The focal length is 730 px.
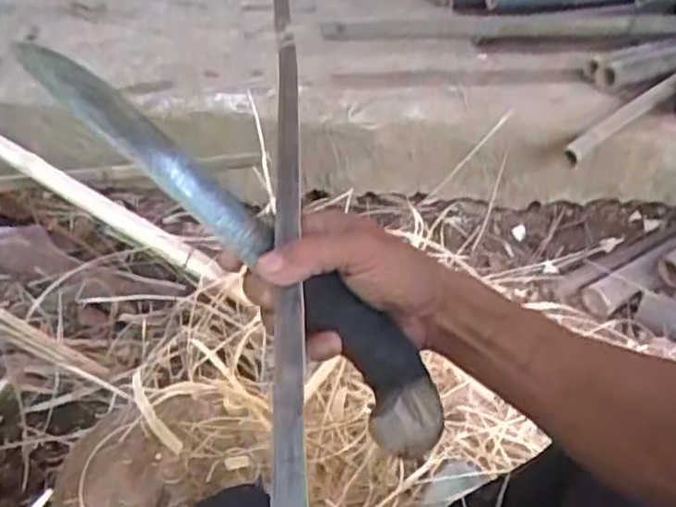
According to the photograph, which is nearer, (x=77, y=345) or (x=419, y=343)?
(x=419, y=343)

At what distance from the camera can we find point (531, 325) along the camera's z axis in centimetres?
45.7

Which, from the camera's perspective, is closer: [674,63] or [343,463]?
[343,463]

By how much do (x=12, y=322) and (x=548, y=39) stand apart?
1660 mm

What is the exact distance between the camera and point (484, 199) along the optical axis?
1752 mm

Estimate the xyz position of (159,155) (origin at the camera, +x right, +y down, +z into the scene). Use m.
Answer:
(-0.117, -0.064, 0.472)

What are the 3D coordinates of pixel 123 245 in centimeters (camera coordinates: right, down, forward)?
(-42.9, -1.6, 143.8)

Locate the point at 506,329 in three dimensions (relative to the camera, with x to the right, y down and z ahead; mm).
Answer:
(105, 47, 454)

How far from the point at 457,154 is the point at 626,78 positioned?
1.806 ft

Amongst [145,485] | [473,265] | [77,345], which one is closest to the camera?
[145,485]

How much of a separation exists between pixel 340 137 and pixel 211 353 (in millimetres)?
783

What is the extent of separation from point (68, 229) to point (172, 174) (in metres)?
1.149

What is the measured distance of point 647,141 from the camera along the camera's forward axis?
1.731 m

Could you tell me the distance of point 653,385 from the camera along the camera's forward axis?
46.1 centimetres

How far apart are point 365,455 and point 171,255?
1.687ft

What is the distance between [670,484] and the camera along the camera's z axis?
438 mm

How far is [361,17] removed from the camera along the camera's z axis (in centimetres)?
198.5

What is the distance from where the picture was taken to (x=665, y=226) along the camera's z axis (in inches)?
66.97

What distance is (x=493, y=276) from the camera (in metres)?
1.596

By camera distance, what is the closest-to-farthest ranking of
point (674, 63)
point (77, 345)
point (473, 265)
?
point (77, 345)
point (473, 265)
point (674, 63)

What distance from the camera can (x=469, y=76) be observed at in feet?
6.016

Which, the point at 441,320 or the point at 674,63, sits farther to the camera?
the point at 674,63

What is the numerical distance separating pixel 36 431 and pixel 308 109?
35.20 inches
